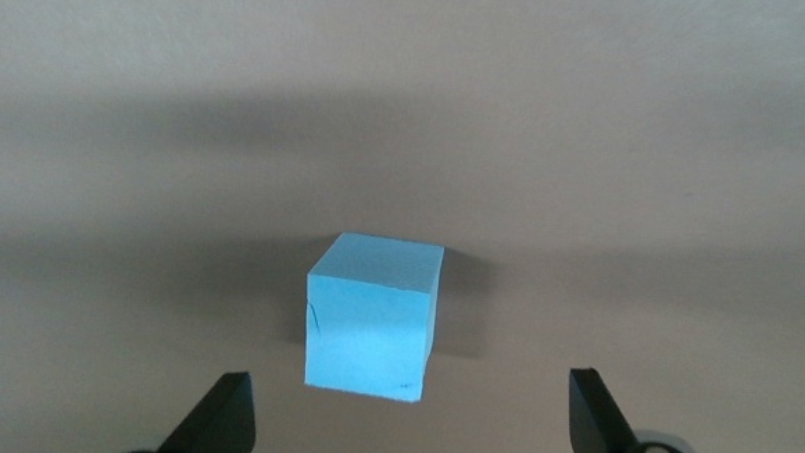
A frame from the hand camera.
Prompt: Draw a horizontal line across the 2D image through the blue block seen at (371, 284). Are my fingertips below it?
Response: Yep

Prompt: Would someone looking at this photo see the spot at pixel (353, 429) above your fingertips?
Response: Nope

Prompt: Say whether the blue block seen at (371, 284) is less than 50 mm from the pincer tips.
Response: Nope

